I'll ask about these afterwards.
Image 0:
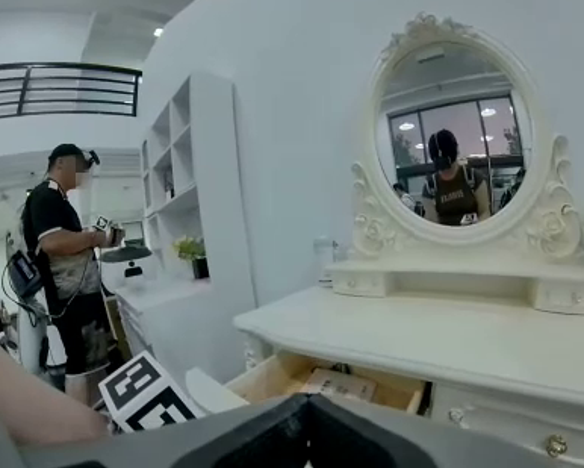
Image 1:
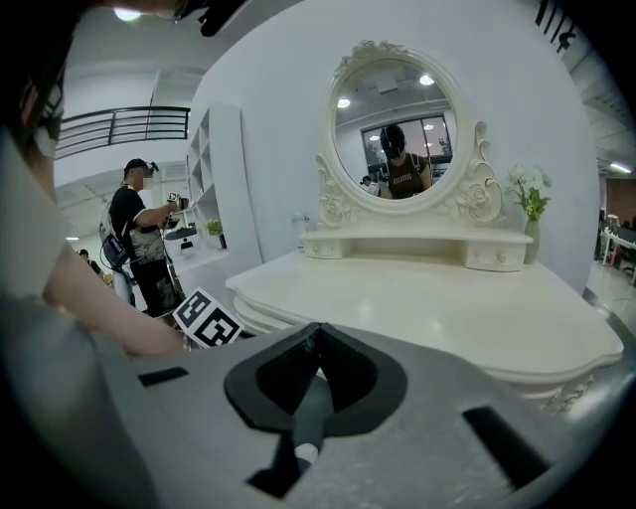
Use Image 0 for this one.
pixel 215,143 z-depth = 46 inches
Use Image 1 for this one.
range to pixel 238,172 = 37 inches
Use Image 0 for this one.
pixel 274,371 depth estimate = 18 inches
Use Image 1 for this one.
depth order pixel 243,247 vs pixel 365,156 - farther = Pixel 243,247
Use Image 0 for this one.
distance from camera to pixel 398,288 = 25 inches
